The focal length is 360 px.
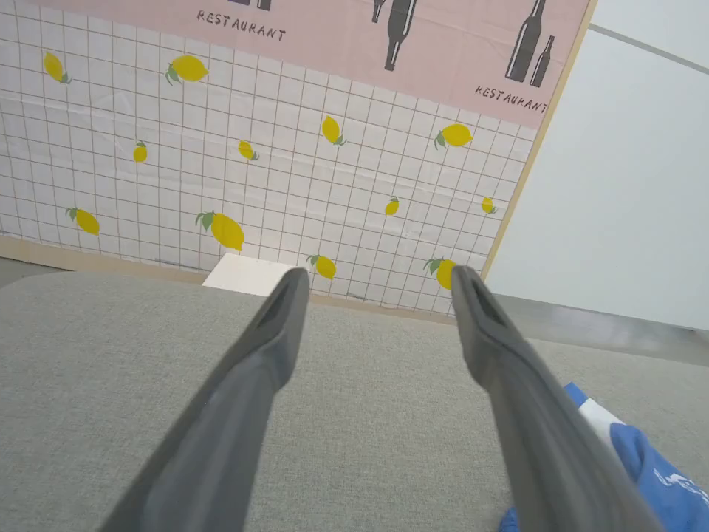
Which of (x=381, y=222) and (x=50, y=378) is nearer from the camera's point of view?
(x=50, y=378)

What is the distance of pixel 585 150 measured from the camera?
0.972m

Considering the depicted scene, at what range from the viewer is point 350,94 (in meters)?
0.759

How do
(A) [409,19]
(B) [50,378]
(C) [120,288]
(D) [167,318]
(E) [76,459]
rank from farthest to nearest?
(A) [409,19] > (C) [120,288] > (D) [167,318] > (B) [50,378] > (E) [76,459]

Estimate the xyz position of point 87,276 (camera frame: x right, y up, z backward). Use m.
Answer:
(-0.311, -0.012, -0.421)

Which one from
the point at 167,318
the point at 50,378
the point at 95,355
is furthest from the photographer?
the point at 167,318

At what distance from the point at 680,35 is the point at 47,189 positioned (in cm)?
163.2

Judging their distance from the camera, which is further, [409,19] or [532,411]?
[409,19]

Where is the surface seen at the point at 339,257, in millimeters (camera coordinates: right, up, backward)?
(-40, 25, -943)

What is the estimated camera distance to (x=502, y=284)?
1.173 m

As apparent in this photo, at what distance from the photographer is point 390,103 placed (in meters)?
0.768

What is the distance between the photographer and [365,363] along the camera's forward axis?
0.365 m

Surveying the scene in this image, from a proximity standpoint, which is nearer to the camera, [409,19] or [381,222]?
[409,19]

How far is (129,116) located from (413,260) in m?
0.738

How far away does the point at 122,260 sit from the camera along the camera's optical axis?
0.949 meters

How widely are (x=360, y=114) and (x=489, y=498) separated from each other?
2.394ft

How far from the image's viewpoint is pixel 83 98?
753 millimetres

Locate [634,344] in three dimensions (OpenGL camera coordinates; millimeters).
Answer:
(979, -277, -1213)

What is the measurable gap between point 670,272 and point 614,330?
0.897 ft

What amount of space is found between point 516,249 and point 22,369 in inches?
45.13

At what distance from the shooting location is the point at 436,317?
102.3cm

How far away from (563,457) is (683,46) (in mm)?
1295

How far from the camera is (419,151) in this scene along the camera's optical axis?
81.7cm
